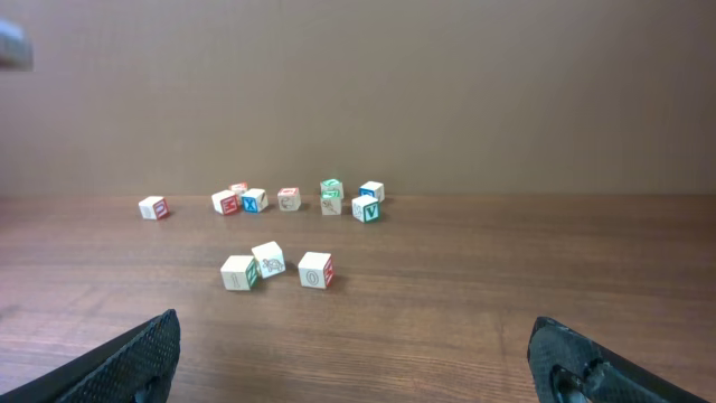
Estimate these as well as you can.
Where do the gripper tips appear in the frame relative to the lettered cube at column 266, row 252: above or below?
below
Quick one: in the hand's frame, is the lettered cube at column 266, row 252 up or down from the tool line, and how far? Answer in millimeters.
down by 169mm
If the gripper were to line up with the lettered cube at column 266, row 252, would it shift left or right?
left
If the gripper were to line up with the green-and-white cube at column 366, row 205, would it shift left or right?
right
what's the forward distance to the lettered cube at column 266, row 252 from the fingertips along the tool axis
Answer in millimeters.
302mm
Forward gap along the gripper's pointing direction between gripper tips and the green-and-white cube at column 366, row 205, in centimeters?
42cm
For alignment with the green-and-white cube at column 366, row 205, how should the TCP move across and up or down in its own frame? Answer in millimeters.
right by 14mm / down by 160mm
